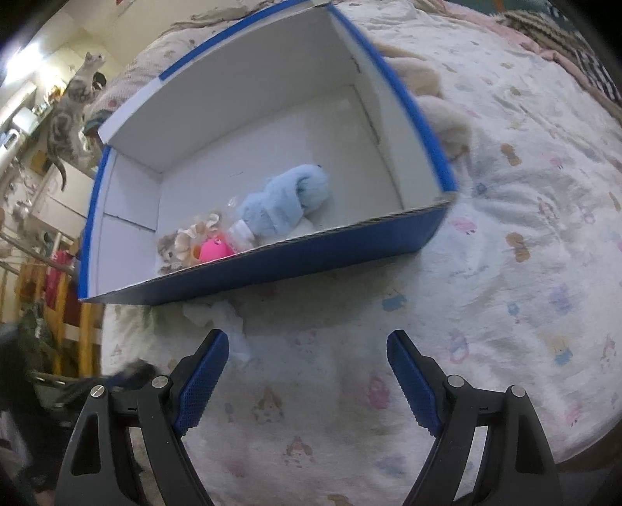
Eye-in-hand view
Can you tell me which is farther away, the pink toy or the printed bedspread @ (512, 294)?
the pink toy
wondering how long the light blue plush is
74 mm
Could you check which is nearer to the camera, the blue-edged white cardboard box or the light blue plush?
the light blue plush
